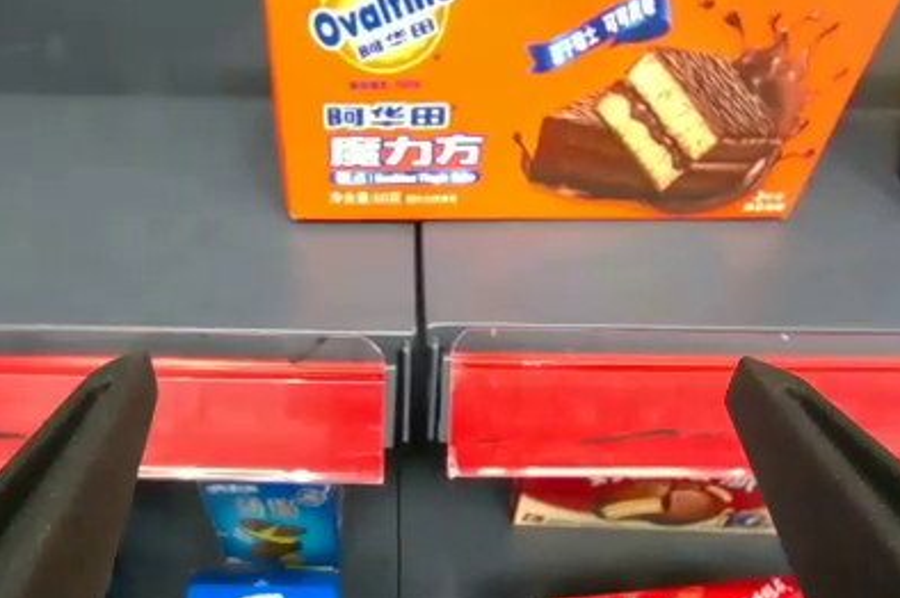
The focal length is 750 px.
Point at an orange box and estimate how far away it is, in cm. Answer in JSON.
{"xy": [581, 94], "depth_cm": 23.1}
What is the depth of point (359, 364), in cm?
23.0
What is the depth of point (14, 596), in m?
0.076
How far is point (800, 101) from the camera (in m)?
0.232
